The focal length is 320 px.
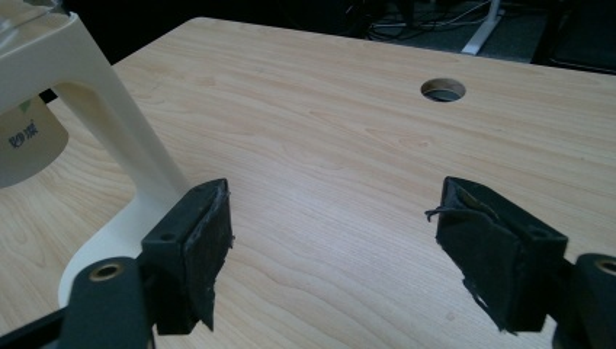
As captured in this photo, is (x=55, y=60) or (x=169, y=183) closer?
(x=55, y=60)

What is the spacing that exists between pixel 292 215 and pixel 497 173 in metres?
0.19

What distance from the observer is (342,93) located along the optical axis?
1.306ft

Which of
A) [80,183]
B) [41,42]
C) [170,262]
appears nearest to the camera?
[170,262]

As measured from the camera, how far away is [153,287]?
6.4cm

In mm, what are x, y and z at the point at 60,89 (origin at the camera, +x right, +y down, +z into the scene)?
(-136, -47, 172)

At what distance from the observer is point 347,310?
0.22 metres

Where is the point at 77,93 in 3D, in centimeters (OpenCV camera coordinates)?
(-12.6, -4.4, 17.2)

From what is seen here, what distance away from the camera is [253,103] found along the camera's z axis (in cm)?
41.5

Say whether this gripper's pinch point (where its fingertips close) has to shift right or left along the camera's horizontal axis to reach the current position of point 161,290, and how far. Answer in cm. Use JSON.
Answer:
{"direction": "left", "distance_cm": 4.0}

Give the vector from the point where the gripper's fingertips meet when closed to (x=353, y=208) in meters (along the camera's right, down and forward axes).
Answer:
(0.032, 0.024, 0.168)

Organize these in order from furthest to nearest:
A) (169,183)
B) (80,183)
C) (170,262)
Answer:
1. (80,183)
2. (169,183)
3. (170,262)

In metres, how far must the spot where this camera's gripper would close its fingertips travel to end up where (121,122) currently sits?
0.14

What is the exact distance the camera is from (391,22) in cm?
191.5

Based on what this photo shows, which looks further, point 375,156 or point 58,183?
point 58,183

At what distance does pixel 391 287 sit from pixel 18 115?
0.807 feet

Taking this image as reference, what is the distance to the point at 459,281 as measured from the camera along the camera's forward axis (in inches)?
8.81

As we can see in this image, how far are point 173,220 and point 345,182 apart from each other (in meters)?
0.24

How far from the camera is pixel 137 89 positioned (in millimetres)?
497

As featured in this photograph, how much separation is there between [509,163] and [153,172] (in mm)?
299

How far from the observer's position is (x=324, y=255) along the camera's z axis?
25.5cm

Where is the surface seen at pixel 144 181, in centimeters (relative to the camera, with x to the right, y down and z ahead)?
(-13.2, 0.6, 25.6)

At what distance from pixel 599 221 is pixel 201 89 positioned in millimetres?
466

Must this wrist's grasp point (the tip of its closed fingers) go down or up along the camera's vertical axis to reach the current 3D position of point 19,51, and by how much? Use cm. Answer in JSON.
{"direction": "up", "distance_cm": 5.9}

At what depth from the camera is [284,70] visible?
46.0 centimetres
